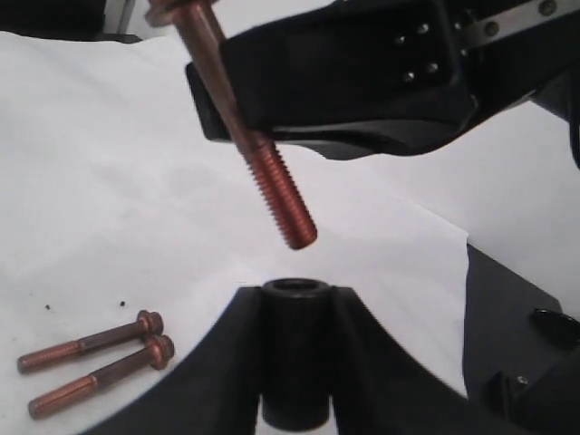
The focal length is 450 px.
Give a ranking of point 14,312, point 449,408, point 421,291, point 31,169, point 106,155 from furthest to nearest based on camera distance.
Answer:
point 421,291 > point 106,155 > point 31,169 > point 14,312 > point 449,408

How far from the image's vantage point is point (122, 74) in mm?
569

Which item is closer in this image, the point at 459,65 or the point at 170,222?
the point at 459,65

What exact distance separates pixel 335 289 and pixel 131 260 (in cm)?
23.4

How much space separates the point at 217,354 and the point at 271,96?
0.07 m

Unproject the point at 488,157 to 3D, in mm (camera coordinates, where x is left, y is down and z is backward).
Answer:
(-275, -57, -628)

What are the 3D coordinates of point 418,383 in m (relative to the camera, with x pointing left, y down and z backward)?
(-0.021, 0.030, -0.073)

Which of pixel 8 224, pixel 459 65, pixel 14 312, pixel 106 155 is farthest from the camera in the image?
pixel 106 155

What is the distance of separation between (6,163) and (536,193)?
61.6 centimetres

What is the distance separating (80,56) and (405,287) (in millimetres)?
469

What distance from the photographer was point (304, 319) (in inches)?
4.08

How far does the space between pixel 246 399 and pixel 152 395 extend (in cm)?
2.3

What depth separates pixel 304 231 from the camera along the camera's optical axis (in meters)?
0.13

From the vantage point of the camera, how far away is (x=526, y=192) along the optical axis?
0.62 m

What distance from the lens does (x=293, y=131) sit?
13.5 centimetres

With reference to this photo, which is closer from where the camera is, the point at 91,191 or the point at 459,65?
the point at 459,65

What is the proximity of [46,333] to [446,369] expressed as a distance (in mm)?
295

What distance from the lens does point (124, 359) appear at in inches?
9.34

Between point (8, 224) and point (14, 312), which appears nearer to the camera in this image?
point (14, 312)

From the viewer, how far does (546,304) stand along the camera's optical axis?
22.96 inches

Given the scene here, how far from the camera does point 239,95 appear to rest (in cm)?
12.2

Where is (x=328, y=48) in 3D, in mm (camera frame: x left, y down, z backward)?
(-11, -42, -125)

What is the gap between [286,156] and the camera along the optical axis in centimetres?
59.2
